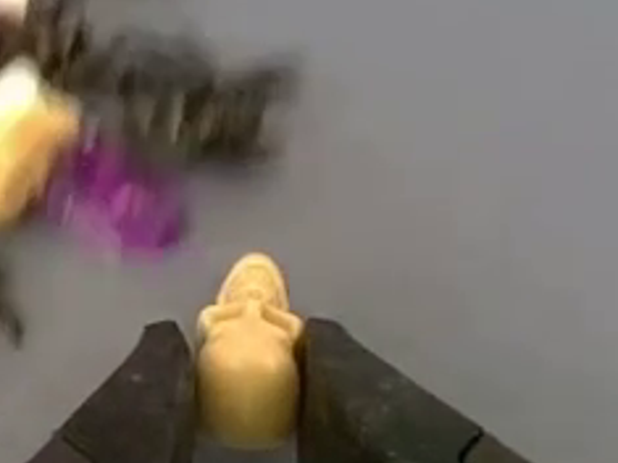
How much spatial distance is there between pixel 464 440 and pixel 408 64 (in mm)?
75

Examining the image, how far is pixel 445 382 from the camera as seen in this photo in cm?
11.8

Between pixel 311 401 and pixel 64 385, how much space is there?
4.0 cm

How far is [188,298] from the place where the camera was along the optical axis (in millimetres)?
119

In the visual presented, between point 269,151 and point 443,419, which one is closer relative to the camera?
point 443,419

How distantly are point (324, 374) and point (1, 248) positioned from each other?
55mm

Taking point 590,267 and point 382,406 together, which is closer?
point 382,406

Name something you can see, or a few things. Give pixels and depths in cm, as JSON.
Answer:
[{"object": "pale tan skull", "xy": [245, 348], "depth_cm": 9.8}]

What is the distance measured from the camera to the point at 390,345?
0.119m

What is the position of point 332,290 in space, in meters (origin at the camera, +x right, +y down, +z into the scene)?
(0.003, 0.008, 0.121)

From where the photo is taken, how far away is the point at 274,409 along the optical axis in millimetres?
97

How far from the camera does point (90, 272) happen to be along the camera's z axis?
0.119 m

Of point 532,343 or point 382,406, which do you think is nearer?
point 382,406

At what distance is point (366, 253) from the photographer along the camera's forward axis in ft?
0.407

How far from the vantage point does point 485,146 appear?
0.133m

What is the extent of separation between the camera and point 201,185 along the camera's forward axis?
126 mm

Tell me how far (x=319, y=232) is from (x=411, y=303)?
0.016m

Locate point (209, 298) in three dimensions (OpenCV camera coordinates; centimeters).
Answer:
(-1.4, 0.9, 11.9)
